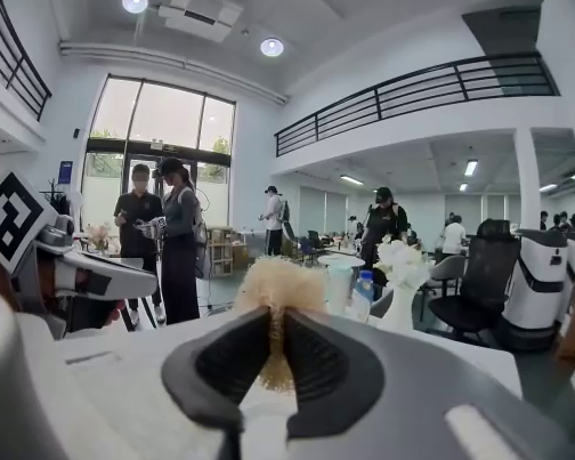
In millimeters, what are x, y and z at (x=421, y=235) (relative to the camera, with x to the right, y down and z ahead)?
(4380, 224, 4871)

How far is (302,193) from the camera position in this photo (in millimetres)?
5777

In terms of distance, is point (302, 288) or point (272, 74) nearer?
point (302, 288)

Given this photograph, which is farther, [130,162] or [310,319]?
[130,162]

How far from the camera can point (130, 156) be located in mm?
2813

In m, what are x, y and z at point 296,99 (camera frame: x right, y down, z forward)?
(0.293, -3.836, 4.317)

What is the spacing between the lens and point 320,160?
3.759 metres

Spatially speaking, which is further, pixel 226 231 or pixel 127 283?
pixel 226 231

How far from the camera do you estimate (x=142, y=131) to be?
287.1 centimetres

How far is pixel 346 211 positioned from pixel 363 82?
14.656 ft

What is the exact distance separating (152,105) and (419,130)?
18.596ft

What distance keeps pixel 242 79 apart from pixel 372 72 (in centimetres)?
326.7

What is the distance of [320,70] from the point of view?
3497mm

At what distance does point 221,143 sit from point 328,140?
2805 millimetres

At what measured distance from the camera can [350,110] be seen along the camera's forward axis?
315.5 cm

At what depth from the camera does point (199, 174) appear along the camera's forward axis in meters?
3.906

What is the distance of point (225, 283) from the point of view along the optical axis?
110.64 inches

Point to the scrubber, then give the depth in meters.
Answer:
(278, 287), 0.114 meters
